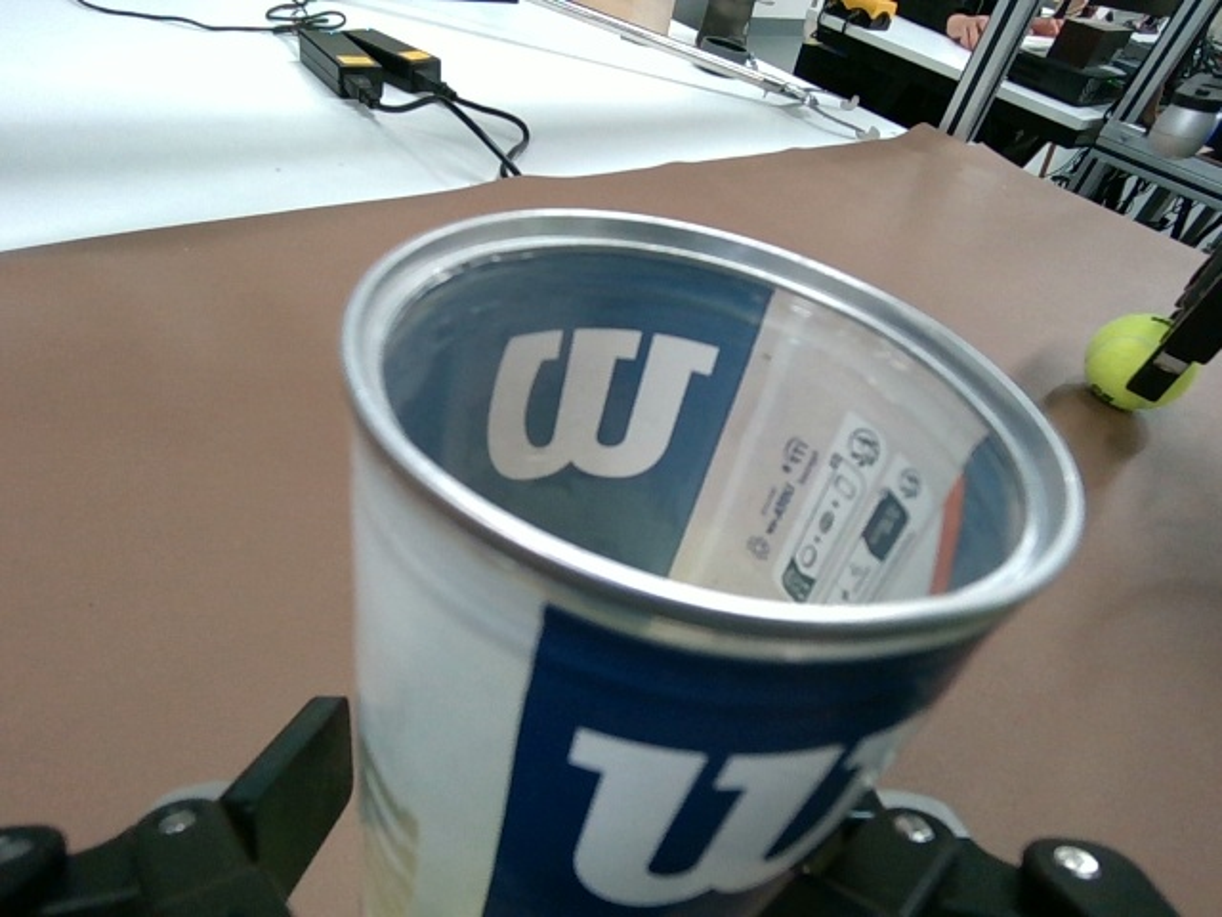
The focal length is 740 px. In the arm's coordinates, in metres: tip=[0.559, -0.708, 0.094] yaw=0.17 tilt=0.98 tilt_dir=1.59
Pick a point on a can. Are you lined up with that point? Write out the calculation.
Can: at (690, 593)
Spot straight below the gripper: (521, 900)
Error right in the picture ≈ -0.004 m
Error up in the picture ≈ -0.040 m (measured parallel to the ground, though from here the point appears above the landing spot)
Picture right, in the arm's axes = (cos(yaw), sin(yaw)) = (cos(0.17), sin(0.17)) = (0.986, 0.169)
Picture up, in the arm's axes = (-sin(yaw), cos(yaw)) = (-0.169, 0.986)
Move = error right × picture right + error up × picture up = -0.004 × (0.986, 0.169) + (-0.040) × (-0.169, 0.986) = (0.003, -0.040) m
New position = tip + move = (0.559, -0.708) + (0.003, -0.040) = (0.562, -0.748) m
Distance to move = √(0.003² + (-0.040)²) = 0.040 m
Lined up (within 0.02 m)? 0.040 ≥ 0.02, so no
